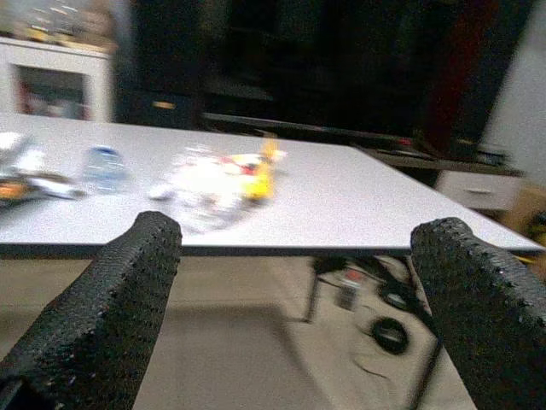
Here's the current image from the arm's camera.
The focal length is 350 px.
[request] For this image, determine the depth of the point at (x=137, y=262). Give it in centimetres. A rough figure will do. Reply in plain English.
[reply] From where the picture was taken, the point at (x=137, y=262) is about 7 centimeters away.
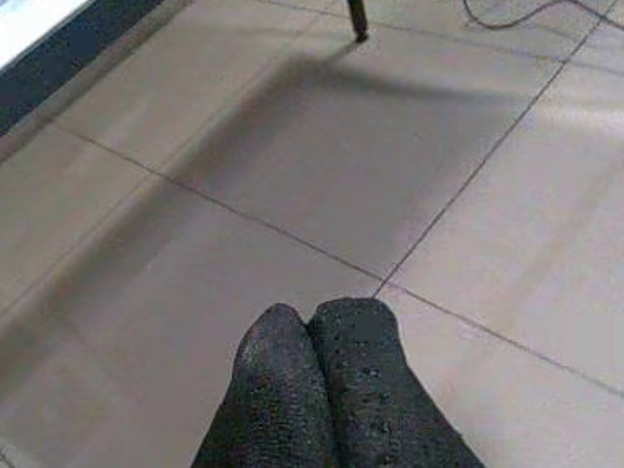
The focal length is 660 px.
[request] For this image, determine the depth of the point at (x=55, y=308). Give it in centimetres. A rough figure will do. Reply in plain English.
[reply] From where the picture was taken, the point at (x=55, y=308) is about 107 centimeters away.
